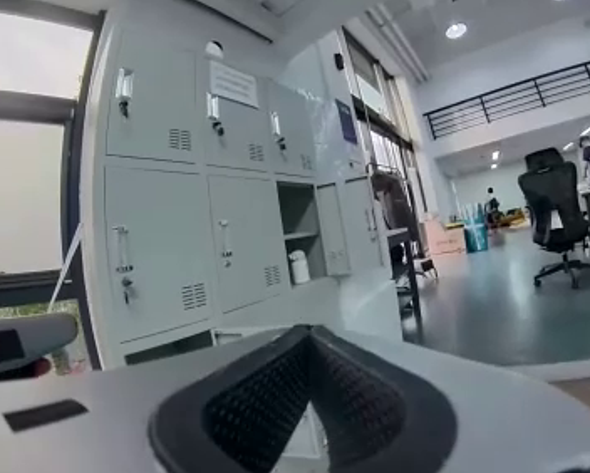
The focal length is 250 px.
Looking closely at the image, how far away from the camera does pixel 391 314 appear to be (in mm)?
1395

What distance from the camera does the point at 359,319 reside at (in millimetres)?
1163

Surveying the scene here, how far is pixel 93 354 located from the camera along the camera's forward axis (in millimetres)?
961

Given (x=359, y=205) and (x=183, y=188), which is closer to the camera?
(x=183, y=188)

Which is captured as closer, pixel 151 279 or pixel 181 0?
pixel 151 279

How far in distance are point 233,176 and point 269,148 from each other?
0.729ft

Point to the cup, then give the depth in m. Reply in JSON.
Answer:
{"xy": [297, 265], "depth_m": 1.062}

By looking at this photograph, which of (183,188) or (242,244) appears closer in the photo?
(183,188)

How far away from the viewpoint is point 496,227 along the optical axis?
4356mm

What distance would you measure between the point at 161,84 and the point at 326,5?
1515 millimetres

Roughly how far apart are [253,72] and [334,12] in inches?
42.36

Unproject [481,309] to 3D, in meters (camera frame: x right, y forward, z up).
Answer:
(1.487, 1.735, -0.628)

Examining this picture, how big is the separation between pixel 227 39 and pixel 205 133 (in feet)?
3.927

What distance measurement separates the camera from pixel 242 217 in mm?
822

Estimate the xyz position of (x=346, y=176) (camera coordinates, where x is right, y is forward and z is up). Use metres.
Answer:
(0.228, 1.086, 0.263)

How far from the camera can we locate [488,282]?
2241 mm

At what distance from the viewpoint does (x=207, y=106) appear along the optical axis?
75.1 centimetres

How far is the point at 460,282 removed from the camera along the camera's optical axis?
255.3 centimetres
